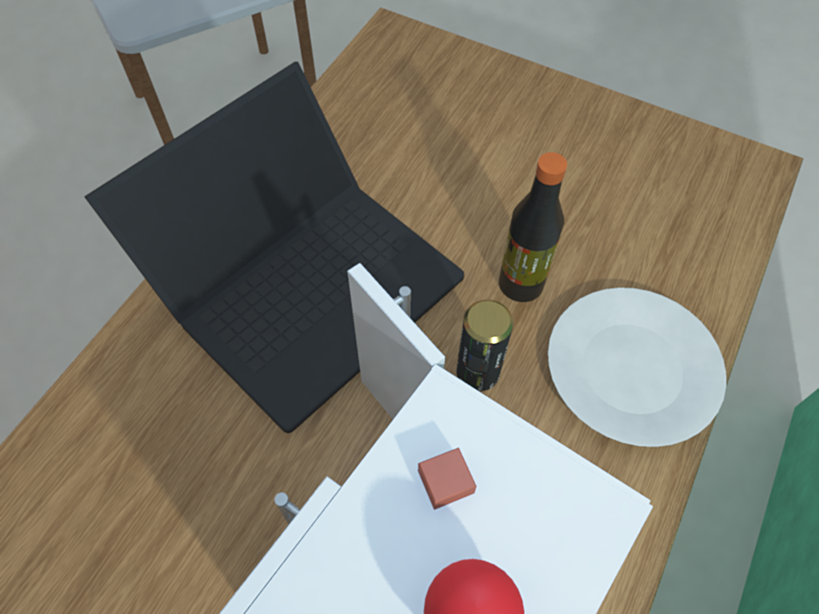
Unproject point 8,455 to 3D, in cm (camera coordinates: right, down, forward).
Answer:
(-45.9, 17.0, 81.0)

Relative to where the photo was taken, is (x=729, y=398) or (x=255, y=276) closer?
(x=255, y=276)

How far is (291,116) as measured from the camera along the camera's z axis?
2.974 ft

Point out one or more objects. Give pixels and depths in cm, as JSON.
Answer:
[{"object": "block", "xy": [446, 478], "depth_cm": 52.7}, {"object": "bottle", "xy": [534, 233], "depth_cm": 79.4}]

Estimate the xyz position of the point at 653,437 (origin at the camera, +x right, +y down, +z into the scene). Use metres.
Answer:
(0.279, 0.149, 0.808)

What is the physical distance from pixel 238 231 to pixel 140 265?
0.129 meters

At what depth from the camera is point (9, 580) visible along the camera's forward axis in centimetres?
74.2

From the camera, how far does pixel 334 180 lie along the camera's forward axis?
0.970 meters

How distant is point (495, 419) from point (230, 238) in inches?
18.65

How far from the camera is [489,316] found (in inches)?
29.60

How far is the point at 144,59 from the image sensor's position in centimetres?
209.1

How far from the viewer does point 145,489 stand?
791 millimetres

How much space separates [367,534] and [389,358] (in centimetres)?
20.8

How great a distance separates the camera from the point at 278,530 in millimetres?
769

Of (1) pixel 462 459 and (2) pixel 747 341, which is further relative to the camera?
(2) pixel 747 341

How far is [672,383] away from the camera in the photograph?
33.68 inches

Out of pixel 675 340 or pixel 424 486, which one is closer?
pixel 424 486

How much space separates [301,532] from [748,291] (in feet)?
2.250
